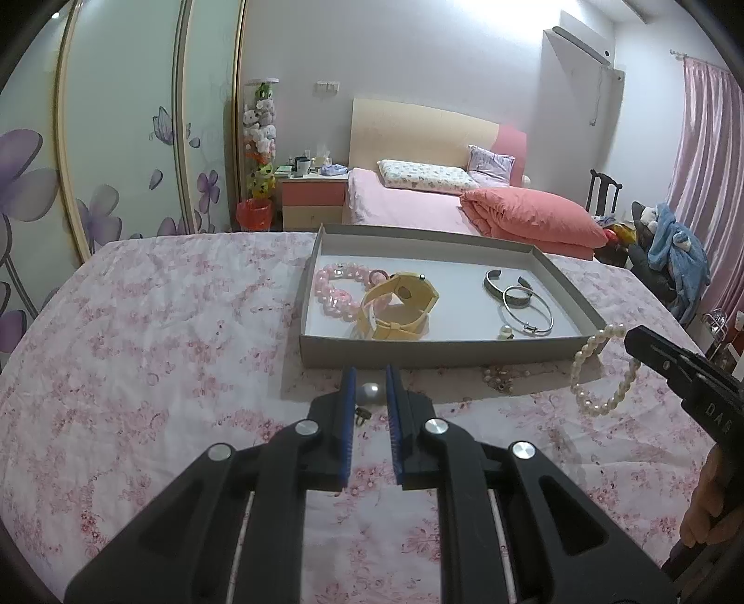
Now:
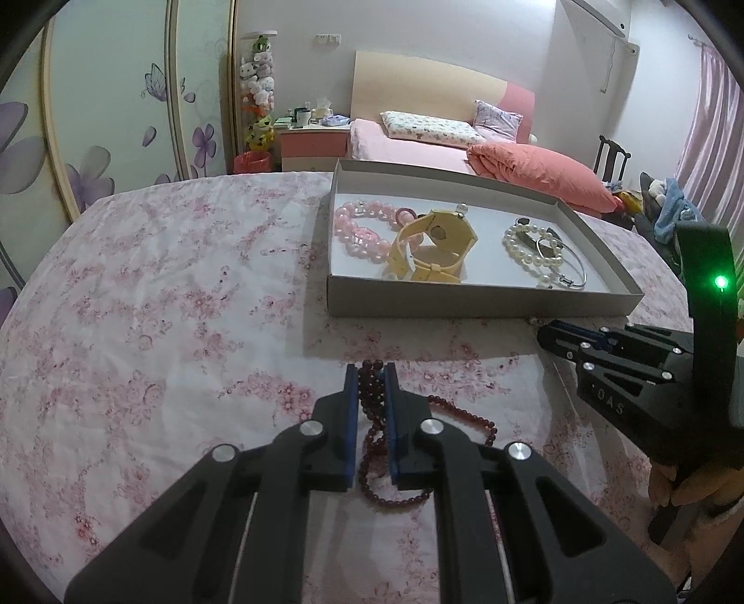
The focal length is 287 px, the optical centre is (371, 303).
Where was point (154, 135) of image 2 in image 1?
[160, 178]
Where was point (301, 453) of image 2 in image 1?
on the gripper
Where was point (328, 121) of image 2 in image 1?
[327, 170]
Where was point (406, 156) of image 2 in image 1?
[401, 205]
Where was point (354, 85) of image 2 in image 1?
[352, 133]
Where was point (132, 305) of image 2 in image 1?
[142, 347]
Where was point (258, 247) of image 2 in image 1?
[249, 305]
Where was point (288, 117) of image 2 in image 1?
[289, 166]
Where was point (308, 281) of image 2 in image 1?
[289, 337]
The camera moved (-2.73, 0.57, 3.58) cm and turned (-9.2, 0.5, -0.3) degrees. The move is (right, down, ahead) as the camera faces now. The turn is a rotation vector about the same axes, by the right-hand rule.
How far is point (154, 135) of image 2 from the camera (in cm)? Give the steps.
In image 1: (160, 178)
Lens distortion: too large to triangulate
Estimated depth: about 79.9 cm
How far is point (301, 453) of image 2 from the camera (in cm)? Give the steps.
In image 1: it moves with the camera, so can't triangulate
Estimated depth: about 6.2 cm
